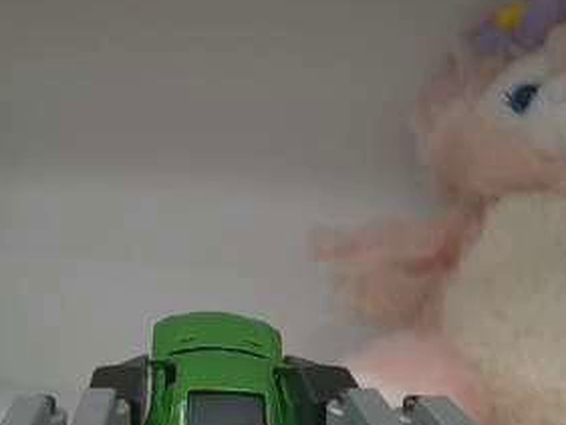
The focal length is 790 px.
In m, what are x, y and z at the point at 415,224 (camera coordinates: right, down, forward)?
(0.070, 0.006, 0.432)

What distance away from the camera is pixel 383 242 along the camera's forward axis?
0.423 m

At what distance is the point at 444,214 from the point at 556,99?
8.3 cm

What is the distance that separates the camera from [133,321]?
557mm

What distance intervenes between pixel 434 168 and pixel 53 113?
0.968ft

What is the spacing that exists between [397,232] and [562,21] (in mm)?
142

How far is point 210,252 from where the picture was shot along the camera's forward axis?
54.9 centimetres

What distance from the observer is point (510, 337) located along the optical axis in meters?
0.373

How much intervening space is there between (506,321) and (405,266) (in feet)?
0.200

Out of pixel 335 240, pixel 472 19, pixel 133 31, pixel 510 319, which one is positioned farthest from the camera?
pixel 133 31

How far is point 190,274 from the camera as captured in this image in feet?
1.805

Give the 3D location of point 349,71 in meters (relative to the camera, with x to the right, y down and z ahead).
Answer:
(0.044, -0.095, 0.537)

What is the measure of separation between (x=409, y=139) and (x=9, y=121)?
0.999ft

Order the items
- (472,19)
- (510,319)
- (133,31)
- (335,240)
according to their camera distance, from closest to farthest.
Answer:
(510,319)
(335,240)
(472,19)
(133,31)

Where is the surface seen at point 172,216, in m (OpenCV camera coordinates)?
(-0.079, 0.003, 0.557)

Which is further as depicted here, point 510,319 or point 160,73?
point 160,73

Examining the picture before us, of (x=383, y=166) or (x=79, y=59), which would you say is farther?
(x=79, y=59)

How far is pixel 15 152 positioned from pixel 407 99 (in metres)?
0.296

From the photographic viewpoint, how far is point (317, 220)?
533 mm

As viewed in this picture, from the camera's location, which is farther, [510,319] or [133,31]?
[133,31]

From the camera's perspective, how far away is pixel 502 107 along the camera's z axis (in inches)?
16.64

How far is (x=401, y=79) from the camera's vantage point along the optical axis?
0.529 meters

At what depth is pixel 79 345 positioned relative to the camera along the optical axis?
56.5cm
